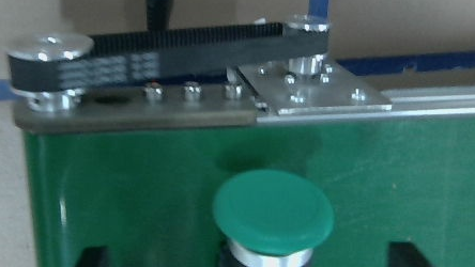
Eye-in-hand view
Prompt: Suppose the green button at pixel (x=273, y=215) leans over sideways onto the conveyor at pixel (x=128, y=199). Which side of the green button at pixel (x=273, y=215) should be propped, right or left, camera's view?
Response: left

Prompt: Answer false or true: the green button at pixel (x=273, y=215) is to the right of the conveyor at pixel (x=128, y=199).
Response: true

